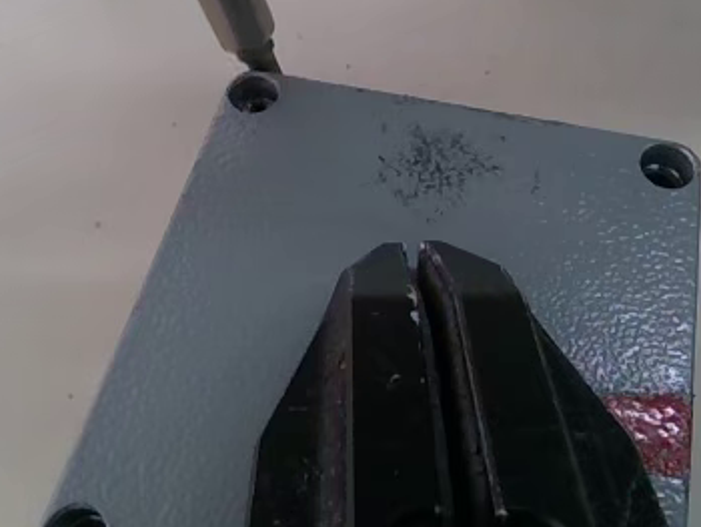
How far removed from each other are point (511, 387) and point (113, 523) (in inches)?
2.03

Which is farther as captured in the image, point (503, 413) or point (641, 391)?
point (641, 391)

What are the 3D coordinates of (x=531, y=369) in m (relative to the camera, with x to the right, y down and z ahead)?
(0.016, 0.009, 0.070)

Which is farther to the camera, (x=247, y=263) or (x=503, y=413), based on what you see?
(x=247, y=263)

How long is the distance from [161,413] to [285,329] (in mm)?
18

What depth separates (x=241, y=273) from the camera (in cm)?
10.6

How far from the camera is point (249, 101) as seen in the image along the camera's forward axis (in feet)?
0.398

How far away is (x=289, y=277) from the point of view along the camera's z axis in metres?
0.105

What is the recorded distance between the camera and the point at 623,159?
4.42 inches

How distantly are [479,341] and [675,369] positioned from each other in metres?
0.039

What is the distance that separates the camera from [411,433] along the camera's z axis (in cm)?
6.5

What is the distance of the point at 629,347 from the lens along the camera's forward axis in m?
0.101

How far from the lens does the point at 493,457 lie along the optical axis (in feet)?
0.204

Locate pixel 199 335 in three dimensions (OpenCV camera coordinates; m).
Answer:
(-0.019, 0.009, 0.102)

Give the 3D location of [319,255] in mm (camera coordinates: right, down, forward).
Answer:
(-4, -1, 107)

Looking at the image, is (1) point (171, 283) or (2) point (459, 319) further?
(1) point (171, 283)

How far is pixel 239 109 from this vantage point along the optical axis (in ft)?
0.394

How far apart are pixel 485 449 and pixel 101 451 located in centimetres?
5.3

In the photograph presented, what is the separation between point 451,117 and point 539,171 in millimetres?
15

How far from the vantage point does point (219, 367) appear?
10.0 cm

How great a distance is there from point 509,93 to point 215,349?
113 millimetres
